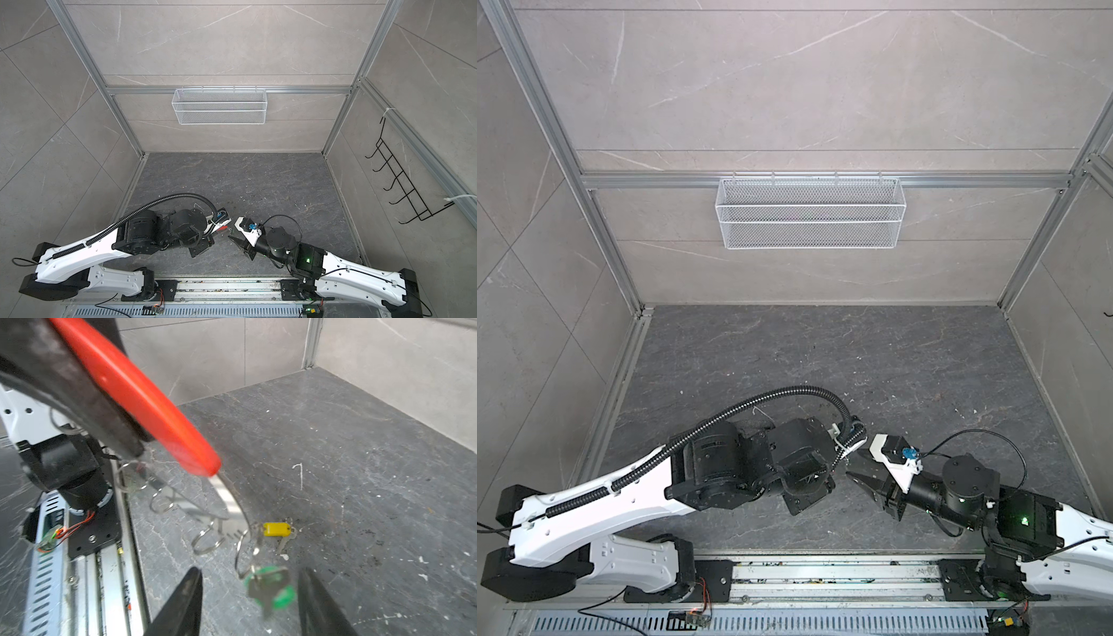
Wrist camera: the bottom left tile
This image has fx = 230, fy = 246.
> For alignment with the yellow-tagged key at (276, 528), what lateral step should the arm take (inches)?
2 in right
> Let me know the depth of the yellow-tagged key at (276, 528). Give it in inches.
about 15 in
